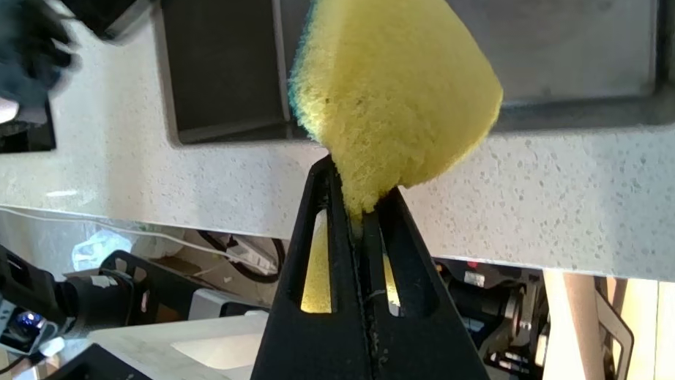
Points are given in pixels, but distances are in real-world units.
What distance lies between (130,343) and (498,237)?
296 mm

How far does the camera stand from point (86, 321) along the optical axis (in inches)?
23.77

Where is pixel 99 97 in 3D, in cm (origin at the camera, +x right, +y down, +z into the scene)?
(-33.2, -12.9, 63.5)

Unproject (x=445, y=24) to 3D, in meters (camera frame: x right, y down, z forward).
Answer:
(0.027, -0.041, 0.120)

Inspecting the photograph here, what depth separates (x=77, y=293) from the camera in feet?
1.99

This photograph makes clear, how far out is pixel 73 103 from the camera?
2.214 ft

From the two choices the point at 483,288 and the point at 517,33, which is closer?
the point at 517,33

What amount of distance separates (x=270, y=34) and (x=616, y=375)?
96.8 centimetres

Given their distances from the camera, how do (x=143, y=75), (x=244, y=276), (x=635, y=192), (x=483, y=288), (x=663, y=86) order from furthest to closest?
(x=244, y=276), (x=483, y=288), (x=143, y=75), (x=663, y=86), (x=635, y=192)

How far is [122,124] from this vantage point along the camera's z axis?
2.030 ft

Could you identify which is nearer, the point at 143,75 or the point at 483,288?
the point at 143,75

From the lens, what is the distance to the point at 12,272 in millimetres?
539

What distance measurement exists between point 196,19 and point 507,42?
38.4 centimetres

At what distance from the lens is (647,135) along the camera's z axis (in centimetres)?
31.4

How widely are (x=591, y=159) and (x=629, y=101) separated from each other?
0.21 m

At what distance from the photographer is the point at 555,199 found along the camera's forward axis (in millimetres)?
347

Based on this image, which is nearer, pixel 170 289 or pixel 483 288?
pixel 170 289

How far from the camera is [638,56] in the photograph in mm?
486

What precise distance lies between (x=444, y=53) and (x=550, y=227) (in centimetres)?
27.3

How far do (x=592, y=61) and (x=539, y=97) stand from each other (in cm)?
6.0

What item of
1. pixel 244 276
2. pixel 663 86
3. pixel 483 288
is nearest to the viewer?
pixel 663 86

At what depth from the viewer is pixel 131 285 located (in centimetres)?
66.2

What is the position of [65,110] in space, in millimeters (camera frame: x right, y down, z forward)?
(-413, -121, 688)
